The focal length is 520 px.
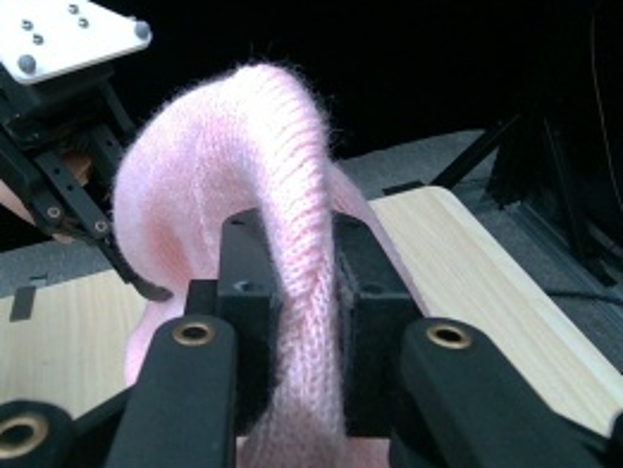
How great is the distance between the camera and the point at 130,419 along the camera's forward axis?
0.054 metres

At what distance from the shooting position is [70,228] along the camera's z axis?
22.4cm

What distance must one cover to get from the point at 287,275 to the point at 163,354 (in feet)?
0.087

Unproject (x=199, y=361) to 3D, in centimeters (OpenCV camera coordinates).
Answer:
(-1.4, 1.6, 6.4)

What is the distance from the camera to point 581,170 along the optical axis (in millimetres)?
1475

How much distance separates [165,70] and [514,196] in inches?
42.66

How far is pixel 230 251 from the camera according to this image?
88mm

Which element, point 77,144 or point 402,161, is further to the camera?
point 402,161

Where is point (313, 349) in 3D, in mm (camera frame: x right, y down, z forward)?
(0, 18, 81)

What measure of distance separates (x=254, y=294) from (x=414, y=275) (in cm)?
49.9

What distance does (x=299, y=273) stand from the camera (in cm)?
8.5

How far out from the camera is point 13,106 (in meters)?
0.207

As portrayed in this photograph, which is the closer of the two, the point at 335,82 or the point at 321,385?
the point at 321,385

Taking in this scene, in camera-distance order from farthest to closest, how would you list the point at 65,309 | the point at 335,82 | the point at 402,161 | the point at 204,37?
the point at 402,161 → the point at 335,82 → the point at 204,37 → the point at 65,309

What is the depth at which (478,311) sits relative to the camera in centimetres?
53.2

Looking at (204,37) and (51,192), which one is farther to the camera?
(204,37)

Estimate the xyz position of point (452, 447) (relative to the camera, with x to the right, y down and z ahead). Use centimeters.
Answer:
(1.5, 2.3, 5.9)

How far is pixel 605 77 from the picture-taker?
51.83 inches

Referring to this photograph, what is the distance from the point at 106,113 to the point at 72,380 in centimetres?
32.5

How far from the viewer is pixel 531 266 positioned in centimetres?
148.2

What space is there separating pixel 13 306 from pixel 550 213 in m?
1.475

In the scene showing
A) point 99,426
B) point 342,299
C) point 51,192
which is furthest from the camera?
point 51,192

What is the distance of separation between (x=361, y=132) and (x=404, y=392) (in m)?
1.357
